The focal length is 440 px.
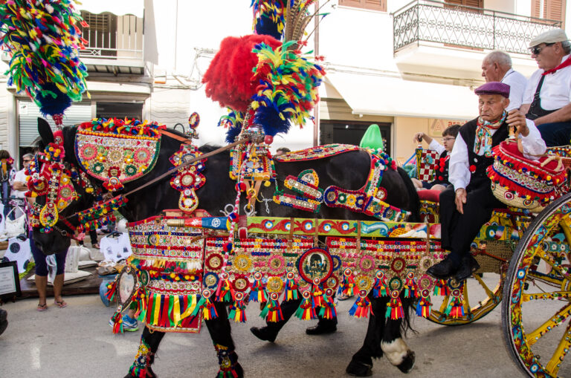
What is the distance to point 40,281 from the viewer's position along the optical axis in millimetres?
4762

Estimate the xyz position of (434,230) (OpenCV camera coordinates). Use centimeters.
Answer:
(103, 29, 302)

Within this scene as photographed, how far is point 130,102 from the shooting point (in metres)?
10.7

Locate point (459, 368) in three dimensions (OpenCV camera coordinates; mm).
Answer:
(1324, 1367, 3314)

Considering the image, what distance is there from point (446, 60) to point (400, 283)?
33.6 ft

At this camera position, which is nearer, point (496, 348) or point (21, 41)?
point (21, 41)

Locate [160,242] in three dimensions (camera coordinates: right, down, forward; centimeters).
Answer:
(-75, 32, 264)

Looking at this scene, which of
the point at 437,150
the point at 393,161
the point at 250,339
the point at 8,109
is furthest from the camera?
the point at 8,109

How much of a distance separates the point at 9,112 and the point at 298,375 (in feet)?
33.4

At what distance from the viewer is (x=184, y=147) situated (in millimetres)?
2883

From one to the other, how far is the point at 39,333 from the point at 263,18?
11.4 ft

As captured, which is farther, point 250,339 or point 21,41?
point 250,339

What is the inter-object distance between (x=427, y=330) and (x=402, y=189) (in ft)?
5.72

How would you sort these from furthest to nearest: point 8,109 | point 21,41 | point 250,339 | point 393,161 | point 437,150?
point 8,109, point 437,150, point 250,339, point 393,161, point 21,41

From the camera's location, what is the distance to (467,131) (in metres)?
3.13

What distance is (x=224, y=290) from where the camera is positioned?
8.69 ft

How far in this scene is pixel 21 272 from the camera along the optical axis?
5707mm

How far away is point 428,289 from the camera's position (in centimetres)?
306

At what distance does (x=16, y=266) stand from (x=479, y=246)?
4693 mm

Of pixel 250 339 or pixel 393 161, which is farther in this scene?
pixel 250 339

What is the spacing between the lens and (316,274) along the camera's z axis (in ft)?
9.11

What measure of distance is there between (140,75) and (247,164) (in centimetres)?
883

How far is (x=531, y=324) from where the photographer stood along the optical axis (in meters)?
4.20
